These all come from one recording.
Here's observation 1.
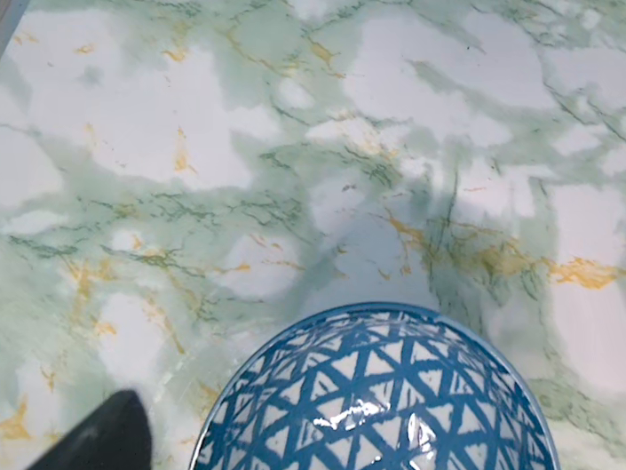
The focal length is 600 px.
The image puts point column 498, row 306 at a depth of 25 centimetres.
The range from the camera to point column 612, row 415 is 25 centimetres.
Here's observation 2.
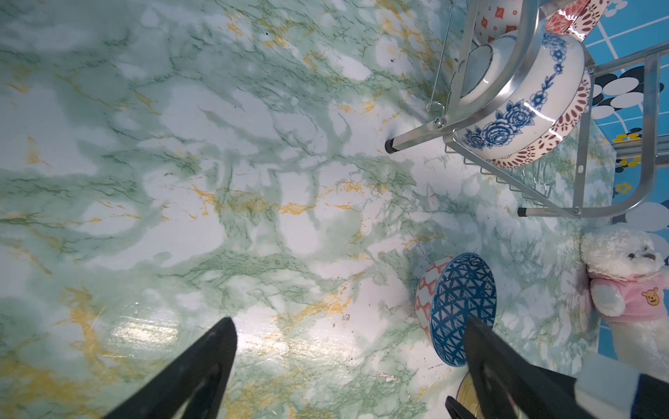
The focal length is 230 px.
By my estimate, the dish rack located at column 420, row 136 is 24 centimetres from the camera.
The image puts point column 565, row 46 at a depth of 19 centimetres.
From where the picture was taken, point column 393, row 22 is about 30 centimetres away.
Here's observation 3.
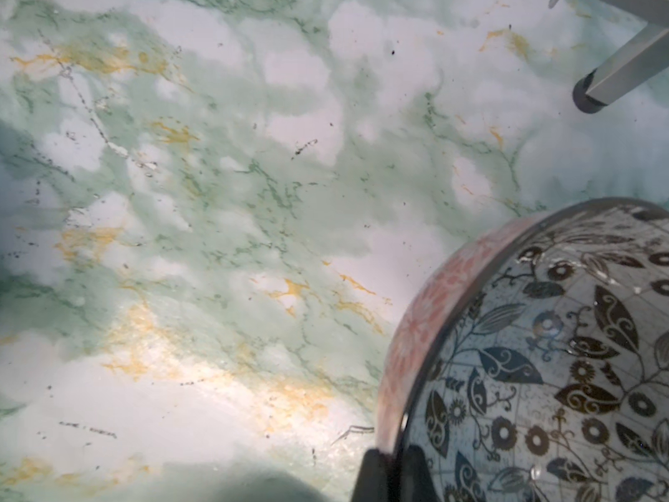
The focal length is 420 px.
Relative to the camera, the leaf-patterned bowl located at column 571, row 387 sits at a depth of 15 centimetres.
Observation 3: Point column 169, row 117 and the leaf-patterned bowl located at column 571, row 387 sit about 21 centimetres from each other.
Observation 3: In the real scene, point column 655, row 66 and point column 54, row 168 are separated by 26 centimetres, point to point.
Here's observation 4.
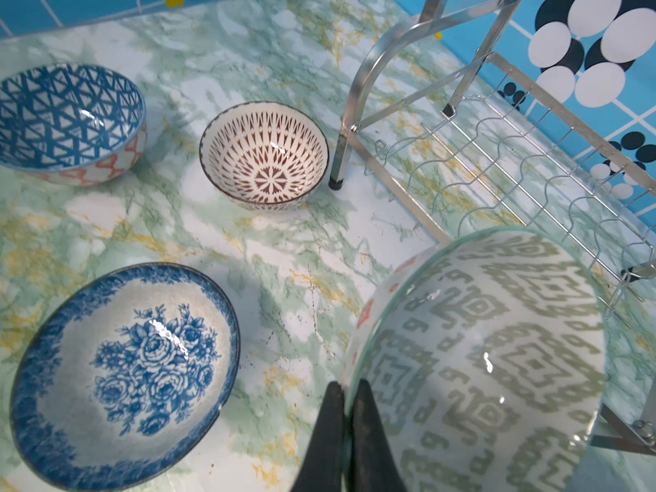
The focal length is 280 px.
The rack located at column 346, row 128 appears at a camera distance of 25 centimetres.
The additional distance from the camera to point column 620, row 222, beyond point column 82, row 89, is 12 centimetres.
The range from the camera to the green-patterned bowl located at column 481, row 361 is 14 centimetres.
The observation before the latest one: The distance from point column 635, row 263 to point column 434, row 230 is 9 centimetres.
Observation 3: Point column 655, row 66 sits 14 centimetres from the camera.
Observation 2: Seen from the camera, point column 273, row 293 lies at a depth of 22 centimetres.
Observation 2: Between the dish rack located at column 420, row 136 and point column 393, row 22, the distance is 17 centimetres.
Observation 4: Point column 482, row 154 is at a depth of 40 centimetres.
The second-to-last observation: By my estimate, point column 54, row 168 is 22 centimetres from the camera.
